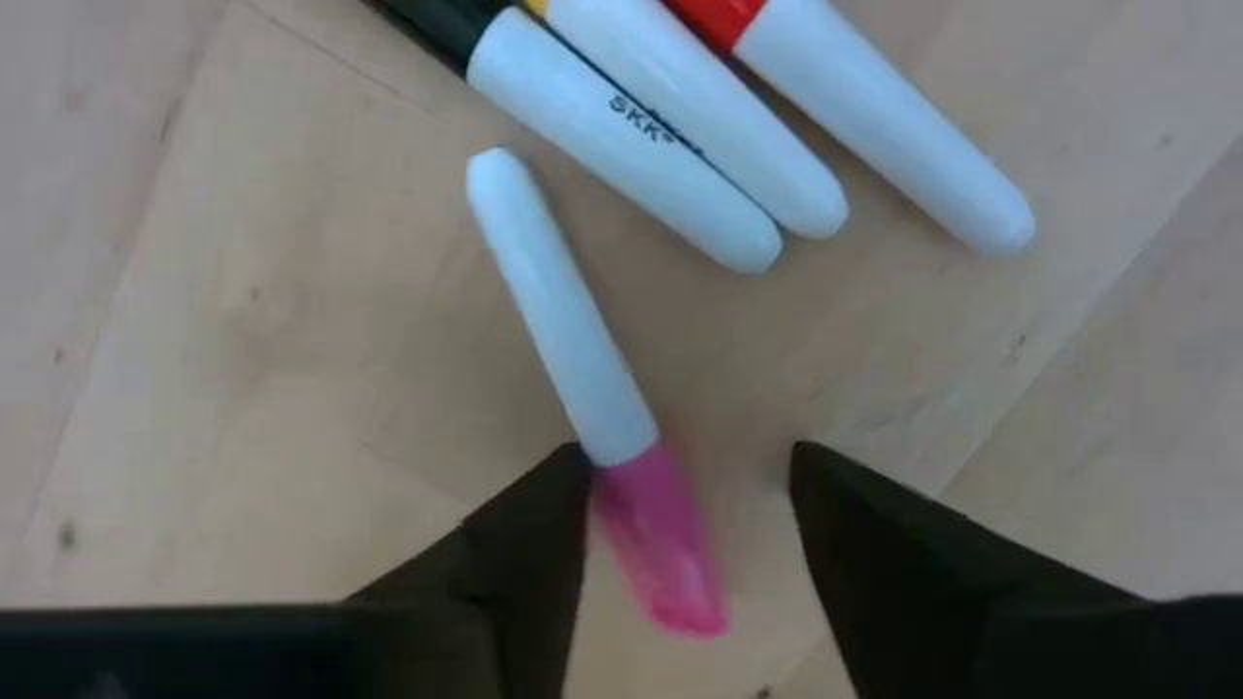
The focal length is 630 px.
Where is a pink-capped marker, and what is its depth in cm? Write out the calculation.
Position in the image: (645, 501)
Opposite edges: (499, 148), (699, 635)
Apparent span = √((699 − 499)² + (635 − 148)²) = 526 px
True span ≈ 8.9 cm
Distance from the camera = focal length × true span ÷ apparent span = 630 × 8.9 ÷ 526 = 10.7 cm
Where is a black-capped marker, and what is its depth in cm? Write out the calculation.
Position in the image: (480, 35)
Opposite edges: (558, 145), (608, 82)
Apparent span = √((608 − 558)² + (145 − 82)²) = 80 px
True span ≈ 1.1 cm
Distance from the camera = focal length × true span ÷ apparent span = 630 × 1.1 ÷ 80 = 8.7 cm
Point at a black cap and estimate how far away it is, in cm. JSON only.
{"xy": [434, 28], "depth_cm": 8.3}
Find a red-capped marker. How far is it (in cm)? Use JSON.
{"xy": [791, 37], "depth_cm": 8.2}
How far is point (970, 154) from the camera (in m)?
0.087
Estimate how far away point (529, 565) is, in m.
0.068
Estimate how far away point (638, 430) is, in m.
0.101
